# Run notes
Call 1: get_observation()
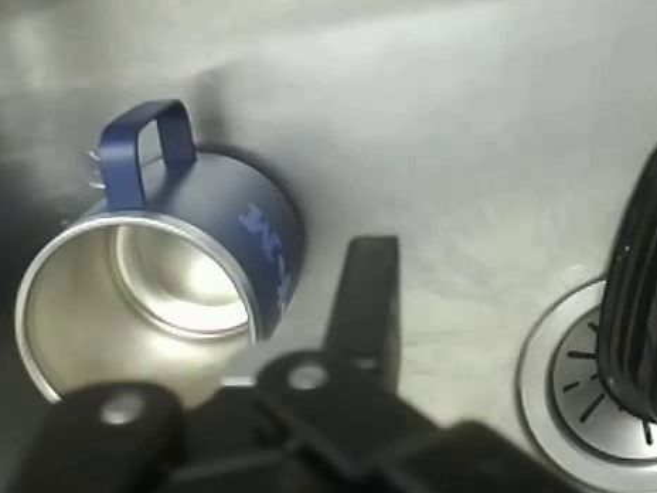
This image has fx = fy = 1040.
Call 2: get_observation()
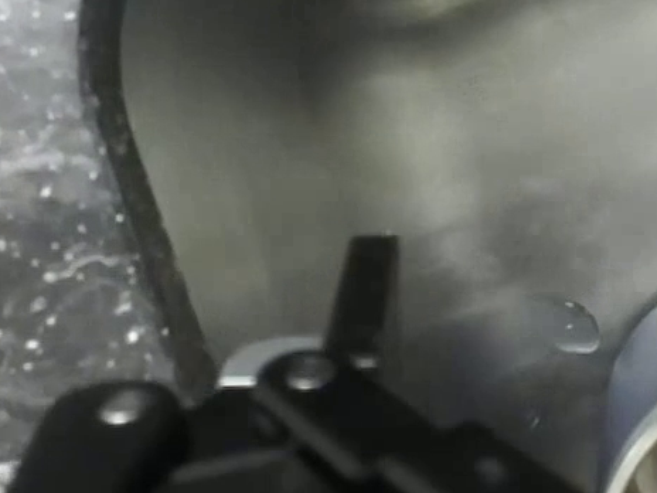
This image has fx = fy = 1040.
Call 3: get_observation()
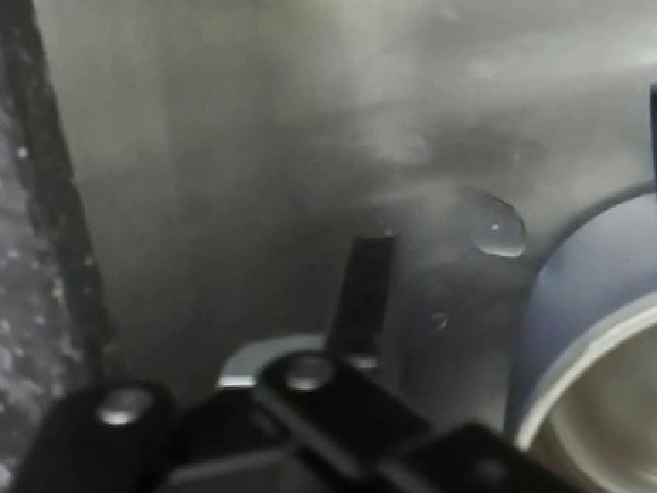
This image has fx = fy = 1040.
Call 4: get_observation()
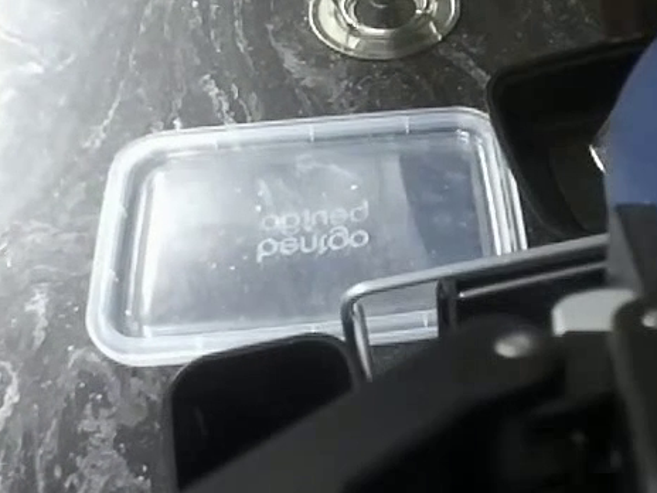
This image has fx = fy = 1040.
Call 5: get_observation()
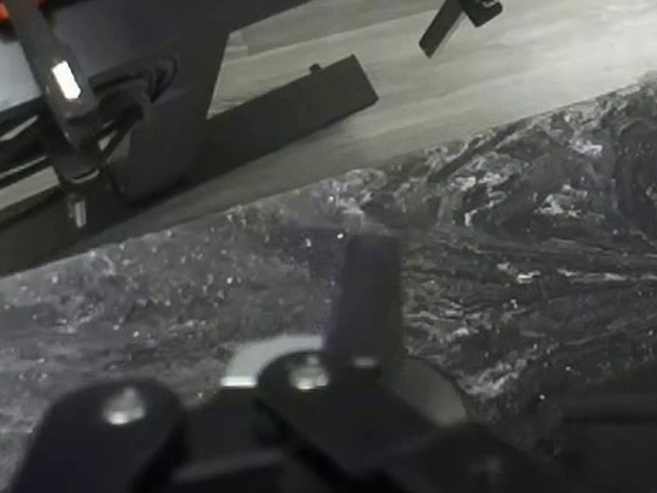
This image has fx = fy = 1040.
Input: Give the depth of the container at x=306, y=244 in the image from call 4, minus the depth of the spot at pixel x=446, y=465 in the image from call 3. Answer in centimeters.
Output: 46.2
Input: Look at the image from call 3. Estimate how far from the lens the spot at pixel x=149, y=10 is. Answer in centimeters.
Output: 18.3
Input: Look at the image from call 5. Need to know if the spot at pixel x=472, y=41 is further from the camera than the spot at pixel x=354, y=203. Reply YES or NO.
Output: YES.
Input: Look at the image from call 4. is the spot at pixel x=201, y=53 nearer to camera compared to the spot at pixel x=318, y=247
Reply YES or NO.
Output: NO.
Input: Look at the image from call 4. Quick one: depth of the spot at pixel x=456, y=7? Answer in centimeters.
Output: 65.8
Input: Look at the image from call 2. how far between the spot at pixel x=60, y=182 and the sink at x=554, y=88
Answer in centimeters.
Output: 15.0
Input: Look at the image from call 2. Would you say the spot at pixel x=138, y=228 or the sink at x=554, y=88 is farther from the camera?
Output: sink at x=554, y=88
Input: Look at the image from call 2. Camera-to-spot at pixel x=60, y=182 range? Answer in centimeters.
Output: 17.3
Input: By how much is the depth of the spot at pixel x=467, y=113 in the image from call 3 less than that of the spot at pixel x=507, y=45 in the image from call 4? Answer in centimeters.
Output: 37.6
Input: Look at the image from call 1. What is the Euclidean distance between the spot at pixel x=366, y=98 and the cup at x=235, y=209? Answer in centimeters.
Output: 8.1
